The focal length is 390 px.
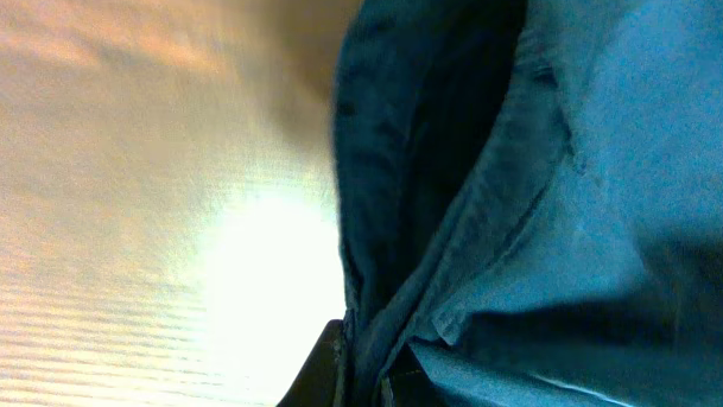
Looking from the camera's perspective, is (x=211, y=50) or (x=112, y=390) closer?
(x=211, y=50)

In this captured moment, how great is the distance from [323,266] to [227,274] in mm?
51

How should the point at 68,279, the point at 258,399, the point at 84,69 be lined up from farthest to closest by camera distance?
the point at 258,399 > the point at 68,279 > the point at 84,69

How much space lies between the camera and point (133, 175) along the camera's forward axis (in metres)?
0.188

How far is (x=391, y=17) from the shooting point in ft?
0.582

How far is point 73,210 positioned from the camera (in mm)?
189

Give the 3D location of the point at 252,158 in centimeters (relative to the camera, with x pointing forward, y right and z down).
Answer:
(19.2, -5.4, -2.2)

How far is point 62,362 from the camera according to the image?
8.07 inches

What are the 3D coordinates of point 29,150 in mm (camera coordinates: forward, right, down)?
(181, -158, -25)

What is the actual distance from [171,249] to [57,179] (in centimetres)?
6.2

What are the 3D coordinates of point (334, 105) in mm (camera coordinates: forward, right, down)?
(188, -13, -48)

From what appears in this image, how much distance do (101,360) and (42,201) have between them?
9.0 centimetres

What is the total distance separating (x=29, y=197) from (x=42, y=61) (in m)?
0.065

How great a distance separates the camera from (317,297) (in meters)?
0.211

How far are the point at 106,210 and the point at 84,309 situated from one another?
0.056 meters

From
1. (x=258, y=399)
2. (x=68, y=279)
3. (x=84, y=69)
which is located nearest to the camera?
(x=84, y=69)

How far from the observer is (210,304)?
0.206 metres

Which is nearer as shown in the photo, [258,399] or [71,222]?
[71,222]

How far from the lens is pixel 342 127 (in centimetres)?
18.8

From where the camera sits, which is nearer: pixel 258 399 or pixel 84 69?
pixel 84 69

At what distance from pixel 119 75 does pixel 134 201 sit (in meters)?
0.060

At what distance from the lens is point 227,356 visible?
213 mm

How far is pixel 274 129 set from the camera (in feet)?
0.622
